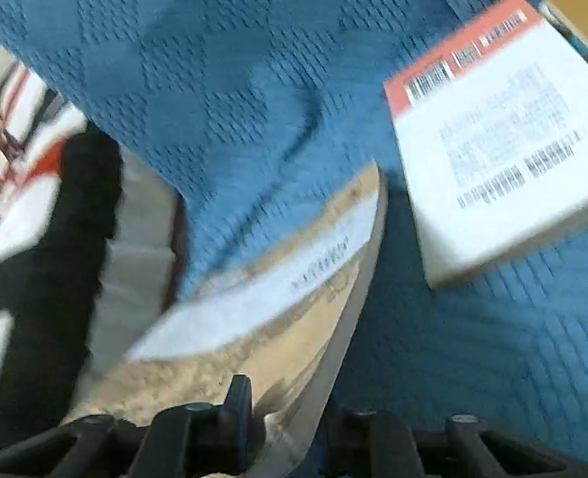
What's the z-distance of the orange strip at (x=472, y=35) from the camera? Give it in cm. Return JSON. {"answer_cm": 32.6}
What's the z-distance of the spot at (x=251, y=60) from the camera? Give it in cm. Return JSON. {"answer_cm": 43.5}
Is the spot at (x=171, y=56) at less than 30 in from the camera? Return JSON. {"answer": true}
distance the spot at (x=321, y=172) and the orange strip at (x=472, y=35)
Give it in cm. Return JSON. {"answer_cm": 17.5}
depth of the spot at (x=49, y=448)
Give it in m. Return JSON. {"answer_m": 0.071}
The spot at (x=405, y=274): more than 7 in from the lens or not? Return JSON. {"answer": true}
